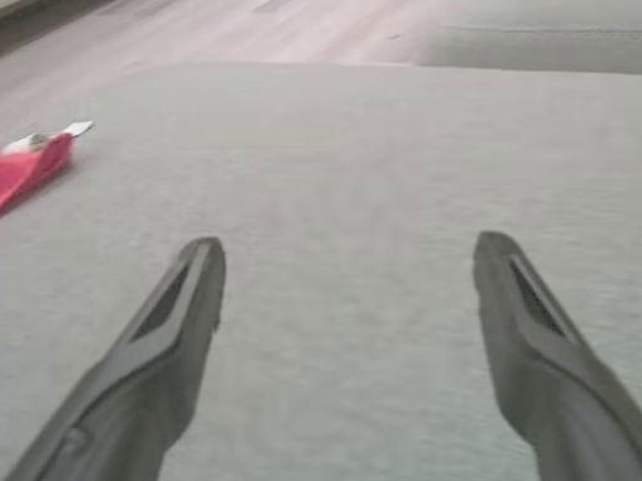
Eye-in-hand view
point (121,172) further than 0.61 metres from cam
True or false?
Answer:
False
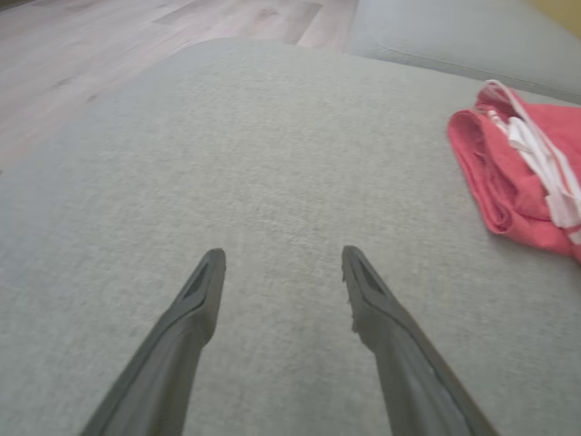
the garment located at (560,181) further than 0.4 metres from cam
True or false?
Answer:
False
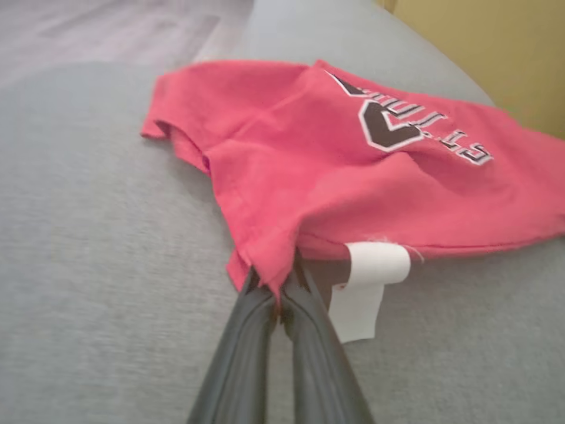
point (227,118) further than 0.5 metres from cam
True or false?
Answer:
False
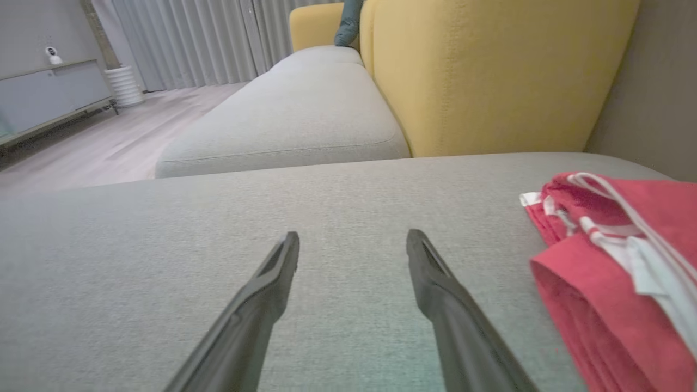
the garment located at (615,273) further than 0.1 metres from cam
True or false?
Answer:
True
